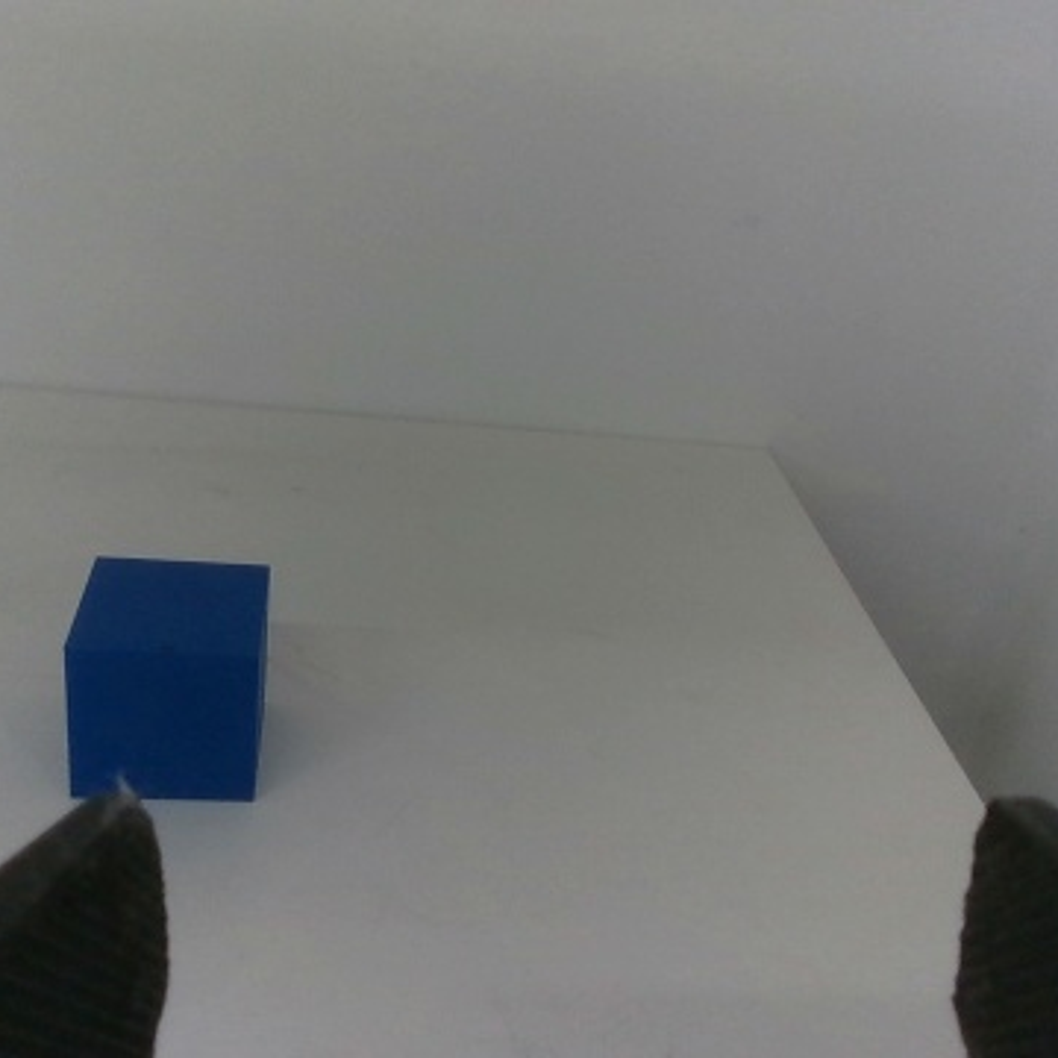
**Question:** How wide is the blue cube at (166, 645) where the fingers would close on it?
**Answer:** 5.4cm

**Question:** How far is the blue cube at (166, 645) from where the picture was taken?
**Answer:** 36.4cm

